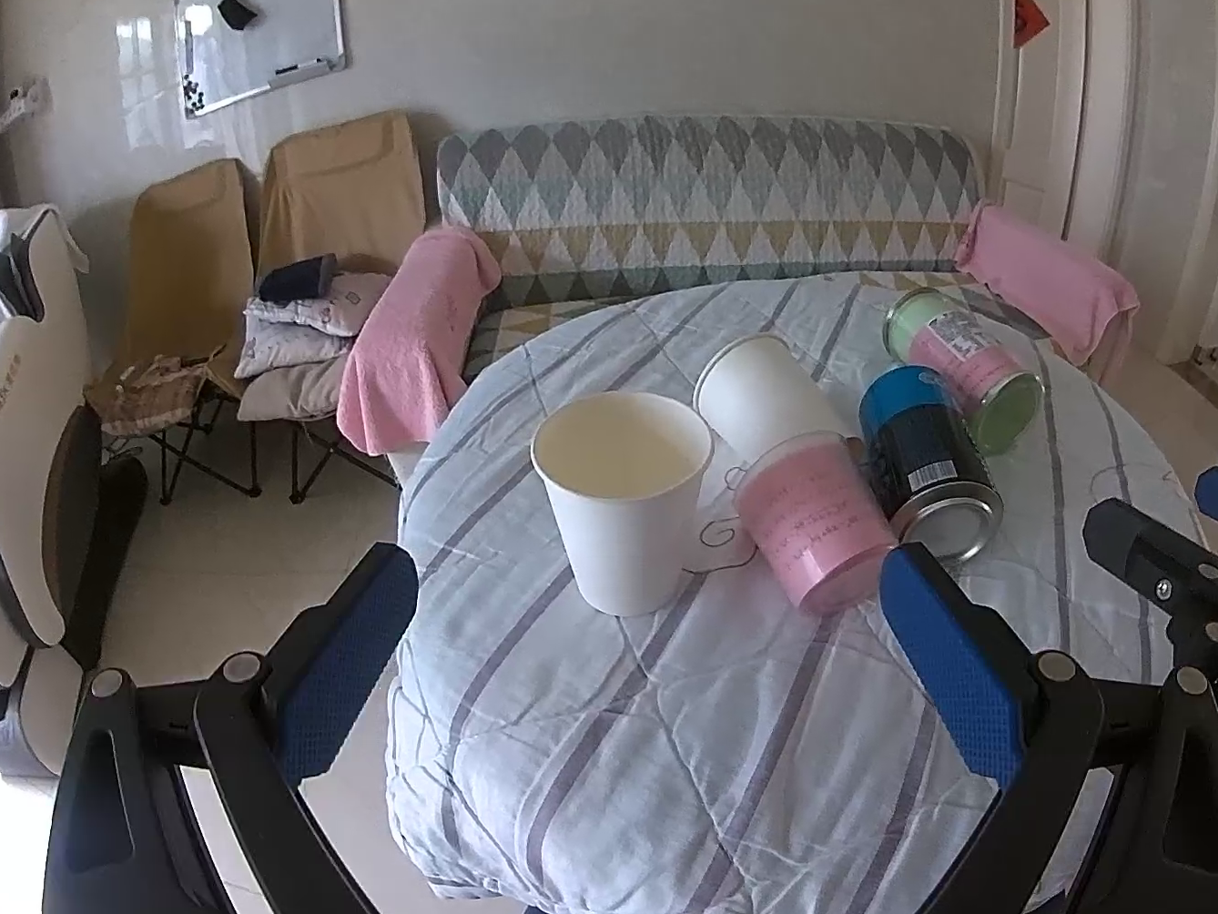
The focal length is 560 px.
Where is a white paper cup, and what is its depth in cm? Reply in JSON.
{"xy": [624, 502], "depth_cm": 19.8}
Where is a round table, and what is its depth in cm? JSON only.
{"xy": [748, 741], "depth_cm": 18.9}
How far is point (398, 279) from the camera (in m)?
1.02
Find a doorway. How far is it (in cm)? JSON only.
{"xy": [1049, 58], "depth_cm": 182.3}
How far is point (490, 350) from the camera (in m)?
1.19
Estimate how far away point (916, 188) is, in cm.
142.9
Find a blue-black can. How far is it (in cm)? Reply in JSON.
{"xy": [926, 465], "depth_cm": 24.7}
